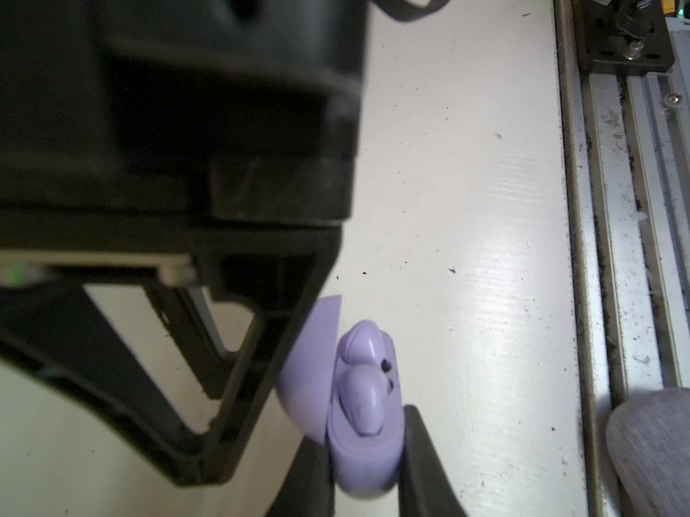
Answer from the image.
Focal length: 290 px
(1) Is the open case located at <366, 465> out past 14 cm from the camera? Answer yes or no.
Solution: No
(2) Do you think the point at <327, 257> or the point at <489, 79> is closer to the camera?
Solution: the point at <327, 257>
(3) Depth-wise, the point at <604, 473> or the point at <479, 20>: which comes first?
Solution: The point at <604, 473>, I think.
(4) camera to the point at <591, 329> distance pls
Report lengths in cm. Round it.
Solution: It's 17 cm away.
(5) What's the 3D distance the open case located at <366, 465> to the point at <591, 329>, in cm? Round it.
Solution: Roughly 18 cm.
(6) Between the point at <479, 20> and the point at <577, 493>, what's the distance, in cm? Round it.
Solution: Roughly 36 cm.
